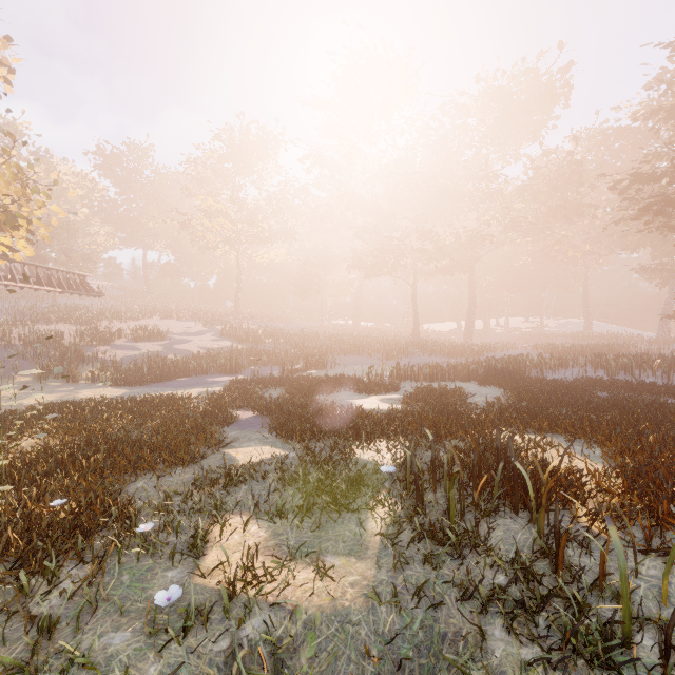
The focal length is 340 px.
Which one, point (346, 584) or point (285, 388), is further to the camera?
point (285, 388)

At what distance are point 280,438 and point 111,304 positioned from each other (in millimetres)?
59062

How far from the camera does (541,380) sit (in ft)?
56.1

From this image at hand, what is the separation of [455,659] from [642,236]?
5459 centimetres

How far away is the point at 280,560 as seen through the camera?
4336 millimetres

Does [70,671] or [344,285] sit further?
[344,285]

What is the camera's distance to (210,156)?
4675 cm

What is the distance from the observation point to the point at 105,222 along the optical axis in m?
65.0

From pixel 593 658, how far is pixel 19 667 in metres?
4.85

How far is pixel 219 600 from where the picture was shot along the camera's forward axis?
12.1 ft

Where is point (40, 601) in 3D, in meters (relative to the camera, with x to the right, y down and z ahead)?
(-3.02, 2.68, 3.43)

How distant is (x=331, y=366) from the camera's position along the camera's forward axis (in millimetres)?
26766

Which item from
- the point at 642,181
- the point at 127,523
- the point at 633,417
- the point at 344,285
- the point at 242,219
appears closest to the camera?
the point at 127,523

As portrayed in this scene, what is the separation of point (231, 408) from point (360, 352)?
21.6 m

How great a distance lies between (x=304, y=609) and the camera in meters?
3.58

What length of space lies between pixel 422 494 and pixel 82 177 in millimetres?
80397

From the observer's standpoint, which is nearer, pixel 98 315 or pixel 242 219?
pixel 98 315

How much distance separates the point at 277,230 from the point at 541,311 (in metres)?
53.6

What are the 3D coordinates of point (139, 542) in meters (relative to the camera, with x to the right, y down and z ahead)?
(-2.59, 2.69, 4.42)

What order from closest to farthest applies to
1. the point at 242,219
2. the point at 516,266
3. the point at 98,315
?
the point at 98,315 < the point at 242,219 < the point at 516,266

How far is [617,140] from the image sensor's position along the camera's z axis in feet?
153

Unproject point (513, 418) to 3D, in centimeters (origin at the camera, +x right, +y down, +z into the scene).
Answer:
(541, 248, 1039)

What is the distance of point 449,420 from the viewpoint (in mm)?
9805
